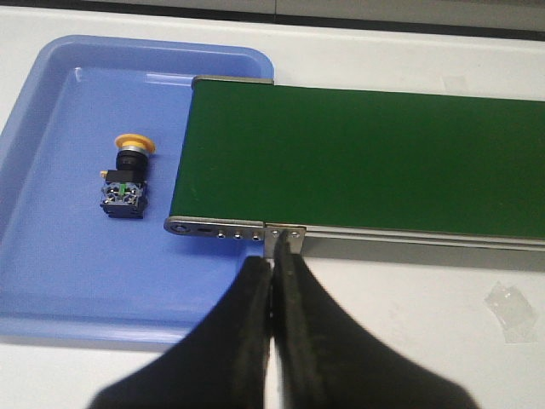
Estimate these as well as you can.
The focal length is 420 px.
(1) A pointer held at the button @ (126, 175) should indicate the green conveyor belt @ (358, 157). Which way in the image does it aim horizontally, right or left?
Solution: right
(2) If the green conveyor belt @ (358, 157) were nudged slightly to the left in the image, would the gap between it and the button @ (126, 175) in the photo shrink?
Solution: yes
